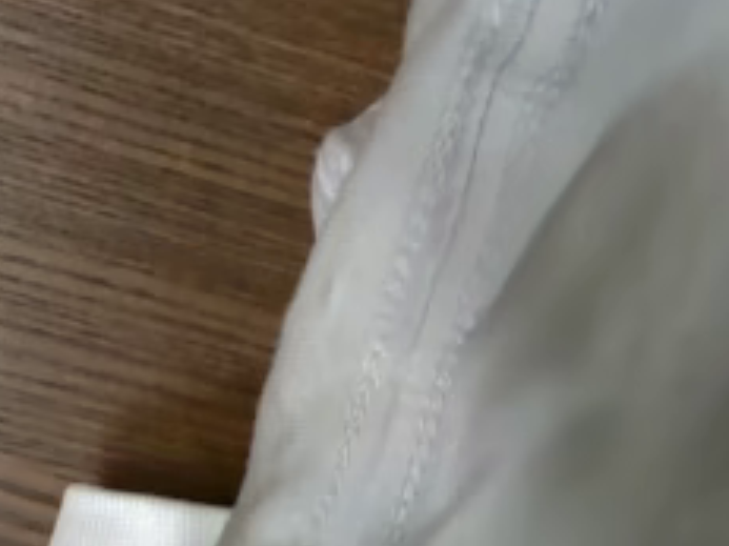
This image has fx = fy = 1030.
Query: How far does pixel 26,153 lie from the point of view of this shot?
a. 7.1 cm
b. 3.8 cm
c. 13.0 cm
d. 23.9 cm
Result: c.
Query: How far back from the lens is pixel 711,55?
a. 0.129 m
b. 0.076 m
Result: a.
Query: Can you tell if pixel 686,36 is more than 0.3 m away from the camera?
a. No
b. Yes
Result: a.
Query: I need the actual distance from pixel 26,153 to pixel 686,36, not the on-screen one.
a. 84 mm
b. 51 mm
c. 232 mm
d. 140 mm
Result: a.
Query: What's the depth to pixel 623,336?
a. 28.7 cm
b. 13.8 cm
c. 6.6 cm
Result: b.
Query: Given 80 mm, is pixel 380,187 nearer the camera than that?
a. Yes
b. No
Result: b.
